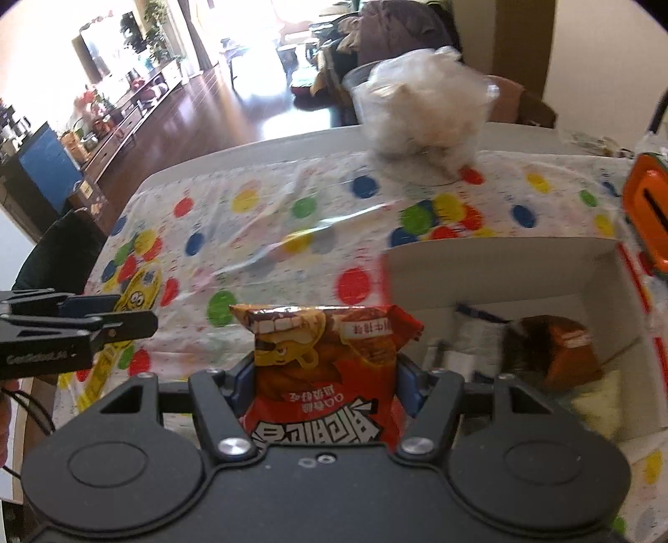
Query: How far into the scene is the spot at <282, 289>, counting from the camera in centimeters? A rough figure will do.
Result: 39
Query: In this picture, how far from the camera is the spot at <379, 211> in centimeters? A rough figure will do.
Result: 43
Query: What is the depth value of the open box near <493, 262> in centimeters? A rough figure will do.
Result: 28
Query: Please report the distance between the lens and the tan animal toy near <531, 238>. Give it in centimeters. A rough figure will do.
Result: Not visible
